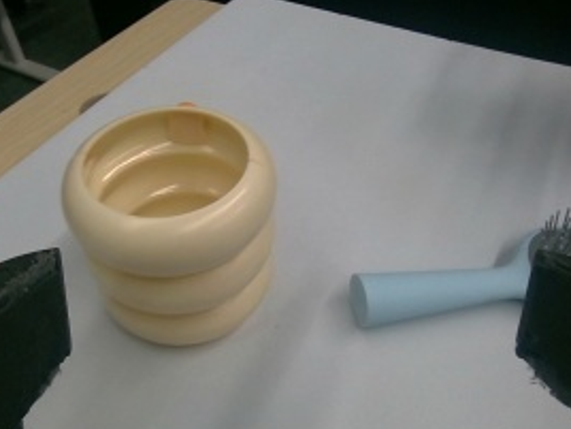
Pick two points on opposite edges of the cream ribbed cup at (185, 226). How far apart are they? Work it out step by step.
Real span: about 12.7 cm
Edge pixels: (135, 114), (233, 330)
Span in the image = sqrt((233 - 135)^2 + (330 - 114)^2) = 237 px
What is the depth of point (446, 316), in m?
0.277
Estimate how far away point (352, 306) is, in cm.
27.3
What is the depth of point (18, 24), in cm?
196.0
